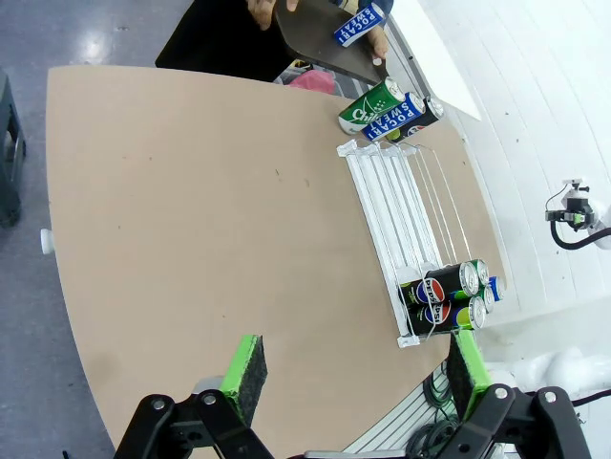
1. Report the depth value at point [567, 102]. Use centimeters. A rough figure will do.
Around 140 centimeters
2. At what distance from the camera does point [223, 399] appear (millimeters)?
Around 98 millimeters
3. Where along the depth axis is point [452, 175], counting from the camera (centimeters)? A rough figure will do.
Around 95 centimeters
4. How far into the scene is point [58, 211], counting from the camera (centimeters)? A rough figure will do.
Around 30 centimeters
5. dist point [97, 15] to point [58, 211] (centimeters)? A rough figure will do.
Around 161 centimeters
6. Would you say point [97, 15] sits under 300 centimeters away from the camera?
Yep
